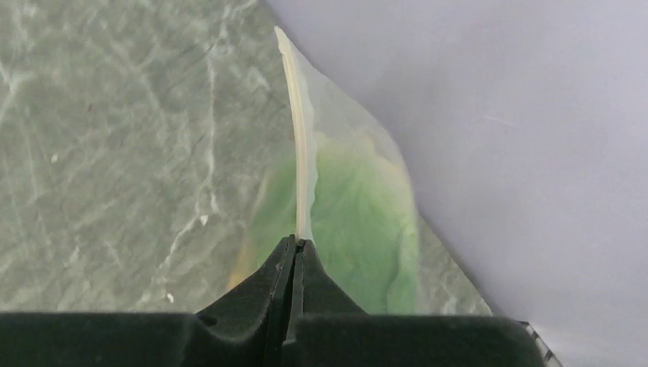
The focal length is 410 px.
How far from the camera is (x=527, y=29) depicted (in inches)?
11.28

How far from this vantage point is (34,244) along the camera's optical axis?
0.312 metres

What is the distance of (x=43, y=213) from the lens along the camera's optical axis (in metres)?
0.319

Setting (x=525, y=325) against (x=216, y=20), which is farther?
(x=525, y=325)

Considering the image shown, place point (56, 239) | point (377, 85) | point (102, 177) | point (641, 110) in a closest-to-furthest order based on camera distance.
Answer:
1. point (641, 110)
2. point (56, 239)
3. point (102, 177)
4. point (377, 85)

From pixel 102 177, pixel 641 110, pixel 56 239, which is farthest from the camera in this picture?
pixel 102 177

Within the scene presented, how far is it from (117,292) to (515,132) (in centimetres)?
35.5

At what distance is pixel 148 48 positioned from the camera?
1.284 ft

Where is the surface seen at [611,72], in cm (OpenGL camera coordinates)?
(18.4, 7.1, -26.5)

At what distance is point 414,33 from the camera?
1.160ft

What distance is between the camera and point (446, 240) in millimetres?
472

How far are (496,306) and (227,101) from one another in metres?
0.386

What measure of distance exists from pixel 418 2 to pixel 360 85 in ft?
0.389

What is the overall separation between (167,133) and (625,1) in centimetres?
35.3

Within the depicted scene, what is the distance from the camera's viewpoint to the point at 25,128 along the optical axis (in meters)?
0.331

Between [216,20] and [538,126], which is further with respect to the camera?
[216,20]

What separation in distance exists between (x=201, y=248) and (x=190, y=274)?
2.5 centimetres

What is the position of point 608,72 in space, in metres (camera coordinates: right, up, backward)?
(0.182, 0.071, -0.266)

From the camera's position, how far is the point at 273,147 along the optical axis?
0.415 metres

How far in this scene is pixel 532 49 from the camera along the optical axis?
0.292m

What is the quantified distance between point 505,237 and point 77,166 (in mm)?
410

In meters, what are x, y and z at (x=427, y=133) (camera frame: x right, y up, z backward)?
(0.103, 0.049, -0.408)

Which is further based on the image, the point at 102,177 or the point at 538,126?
the point at 102,177
